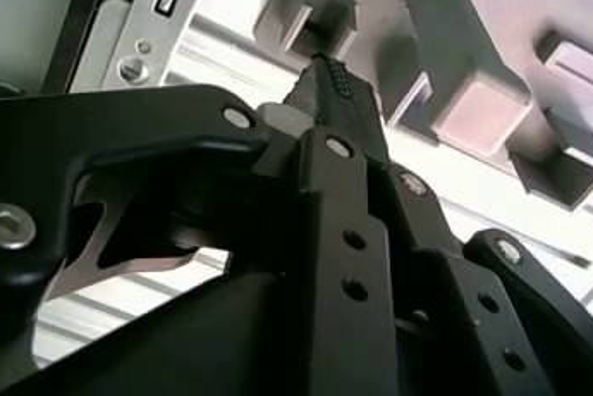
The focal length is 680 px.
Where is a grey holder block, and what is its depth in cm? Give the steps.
Pixel: (566, 178)
Opposite edges: (536, 194), (587, 131)
Size in pixels = sqrt((587 - 536)**2 + (194 - 131)**2) = 81 px
True size ~ 4.5 cm
Depth = focal length * true size / size in pixels = 680 * 4.5 / 81 = 37.8 cm
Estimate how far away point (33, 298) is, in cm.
7.5
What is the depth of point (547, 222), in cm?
44.7
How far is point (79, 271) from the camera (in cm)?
10.3
